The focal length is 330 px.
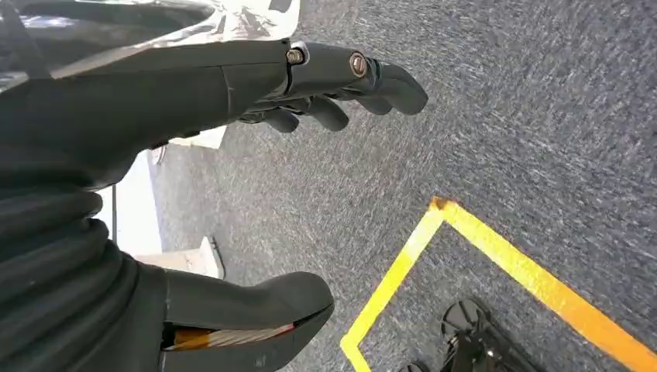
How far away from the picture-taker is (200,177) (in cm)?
157.0

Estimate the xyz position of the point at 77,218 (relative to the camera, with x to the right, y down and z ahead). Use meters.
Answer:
(-0.113, 0.013, 0.144)

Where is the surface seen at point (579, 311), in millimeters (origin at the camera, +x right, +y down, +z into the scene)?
(336, 169, 448)

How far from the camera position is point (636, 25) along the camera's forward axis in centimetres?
44.2

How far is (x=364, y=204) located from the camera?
0.77 m

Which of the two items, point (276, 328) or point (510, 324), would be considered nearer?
point (276, 328)

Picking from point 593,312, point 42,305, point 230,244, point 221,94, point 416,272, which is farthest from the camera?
point 230,244

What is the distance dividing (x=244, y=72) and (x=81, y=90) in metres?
0.08

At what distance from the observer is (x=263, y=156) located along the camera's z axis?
1.13 meters

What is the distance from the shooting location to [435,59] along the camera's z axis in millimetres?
667

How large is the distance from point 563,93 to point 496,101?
0.10 m

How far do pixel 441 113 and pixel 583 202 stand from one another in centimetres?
28.6

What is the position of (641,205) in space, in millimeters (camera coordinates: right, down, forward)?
(388, 23, 415)

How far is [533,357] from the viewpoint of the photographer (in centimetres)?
48.0

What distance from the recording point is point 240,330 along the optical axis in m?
0.19

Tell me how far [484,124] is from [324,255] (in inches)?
19.45

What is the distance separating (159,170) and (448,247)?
2037mm

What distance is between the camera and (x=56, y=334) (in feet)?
0.41

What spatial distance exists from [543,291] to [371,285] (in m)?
0.34

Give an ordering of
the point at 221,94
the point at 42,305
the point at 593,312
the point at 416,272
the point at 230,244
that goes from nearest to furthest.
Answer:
the point at 42,305
the point at 221,94
the point at 593,312
the point at 416,272
the point at 230,244

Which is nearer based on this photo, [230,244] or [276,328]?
[276,328]

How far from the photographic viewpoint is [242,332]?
0.622 ft

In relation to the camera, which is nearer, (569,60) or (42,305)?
(42,305)
